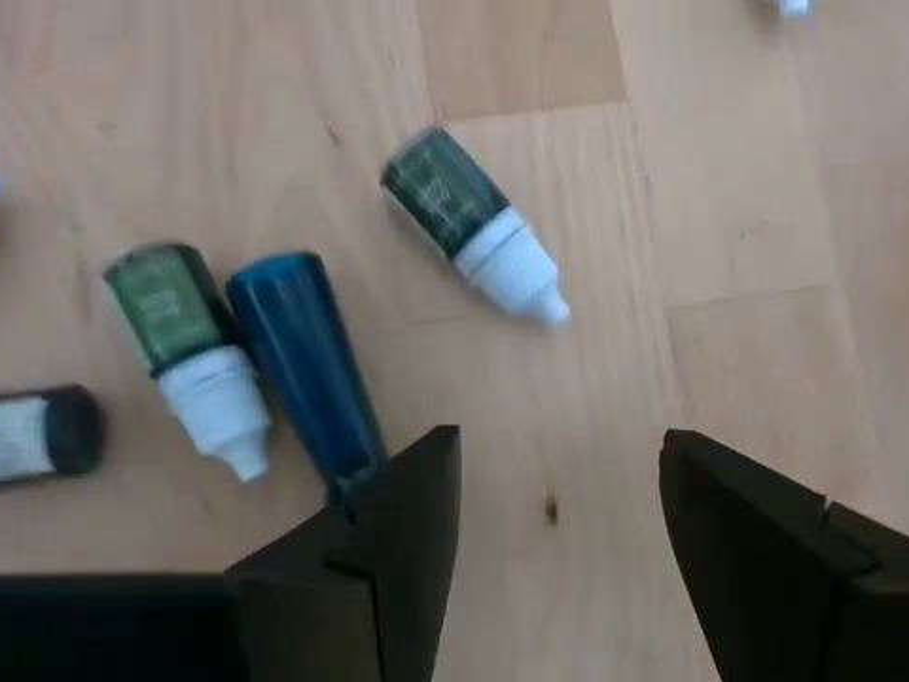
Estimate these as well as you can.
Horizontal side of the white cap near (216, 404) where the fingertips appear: right
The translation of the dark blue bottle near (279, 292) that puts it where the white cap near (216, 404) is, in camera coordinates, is 13 millimeters to the left, 21 millimeters down and 2 millimeters forward.
